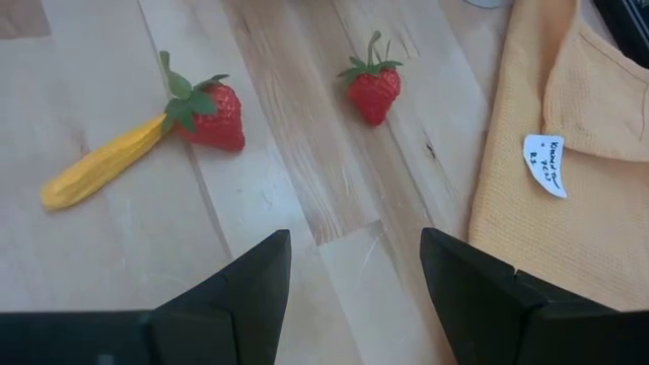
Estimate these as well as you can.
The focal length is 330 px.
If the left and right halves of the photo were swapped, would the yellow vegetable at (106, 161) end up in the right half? yes
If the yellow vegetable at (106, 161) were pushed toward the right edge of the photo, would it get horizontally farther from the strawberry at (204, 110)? no
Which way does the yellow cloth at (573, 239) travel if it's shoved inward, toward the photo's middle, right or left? left
